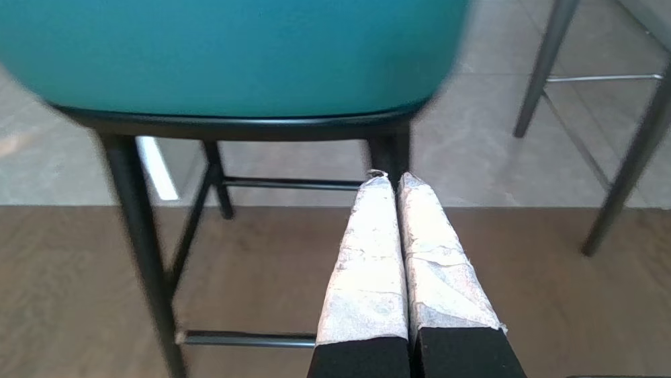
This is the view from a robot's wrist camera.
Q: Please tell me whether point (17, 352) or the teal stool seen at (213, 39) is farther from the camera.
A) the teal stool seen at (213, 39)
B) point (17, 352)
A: B
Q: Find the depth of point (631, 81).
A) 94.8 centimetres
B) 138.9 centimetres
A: B
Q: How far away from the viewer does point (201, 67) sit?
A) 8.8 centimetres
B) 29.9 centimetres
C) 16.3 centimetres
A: B
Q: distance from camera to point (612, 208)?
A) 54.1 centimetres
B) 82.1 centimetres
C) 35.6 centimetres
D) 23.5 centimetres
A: B
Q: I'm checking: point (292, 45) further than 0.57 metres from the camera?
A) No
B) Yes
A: A
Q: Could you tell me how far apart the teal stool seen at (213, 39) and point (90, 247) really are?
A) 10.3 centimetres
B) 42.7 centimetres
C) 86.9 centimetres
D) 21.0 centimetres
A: C
